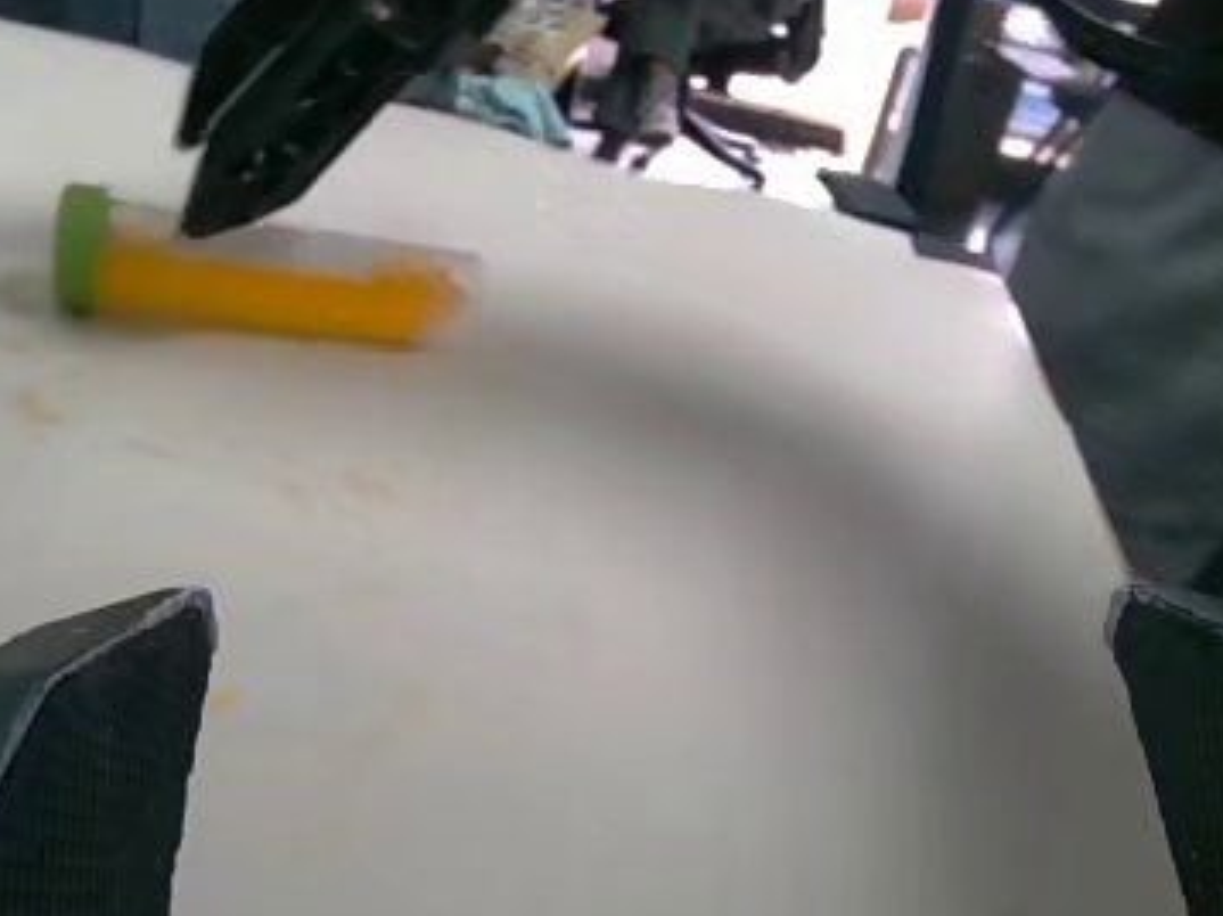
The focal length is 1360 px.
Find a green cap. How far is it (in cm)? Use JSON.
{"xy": [83, 206], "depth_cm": 35.7}
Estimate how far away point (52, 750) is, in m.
0.074
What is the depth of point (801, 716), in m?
0.267
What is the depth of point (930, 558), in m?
0.336
